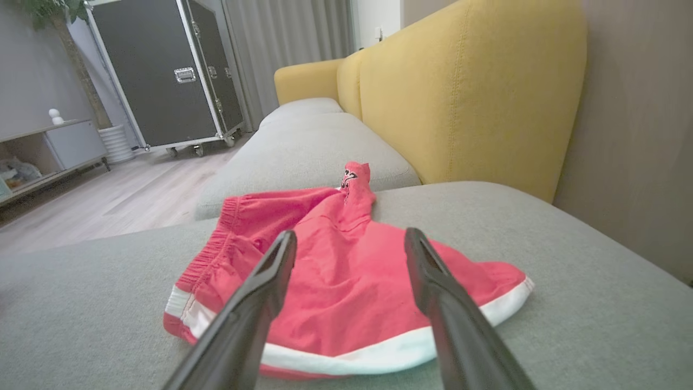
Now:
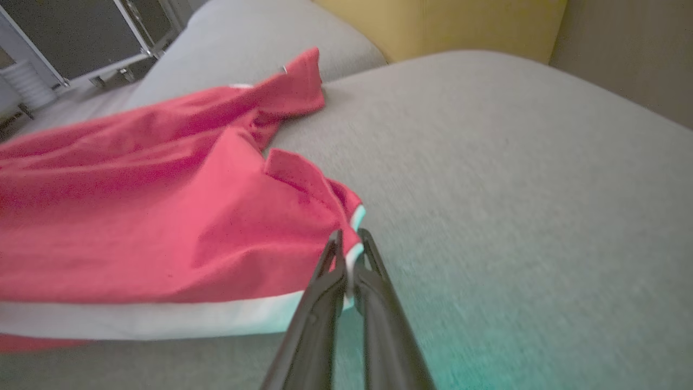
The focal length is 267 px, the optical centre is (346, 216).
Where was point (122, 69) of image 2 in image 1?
[196, 145]
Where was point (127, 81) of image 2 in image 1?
[196, 155]
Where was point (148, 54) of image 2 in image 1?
[220, 137]
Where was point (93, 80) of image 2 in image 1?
[169, 149]
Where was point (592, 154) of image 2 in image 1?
[565, 272]
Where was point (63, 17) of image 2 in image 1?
[163, 100]
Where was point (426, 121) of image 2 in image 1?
[447, 232]
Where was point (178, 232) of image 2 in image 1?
hidden
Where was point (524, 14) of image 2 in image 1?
[529, 159]
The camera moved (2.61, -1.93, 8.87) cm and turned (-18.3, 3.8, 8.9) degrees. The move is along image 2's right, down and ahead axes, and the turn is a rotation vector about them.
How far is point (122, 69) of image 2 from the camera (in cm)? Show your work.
Same point in image 1: (196, 145)
Lens distortion: too large to triangulate
Estimated depth ≈ 196.4 cm
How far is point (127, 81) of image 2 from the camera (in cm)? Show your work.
Same point in image 1: (196, 155)
Lens distortion: too large to triangulate
Estimated depth ≈ 208.4 cm
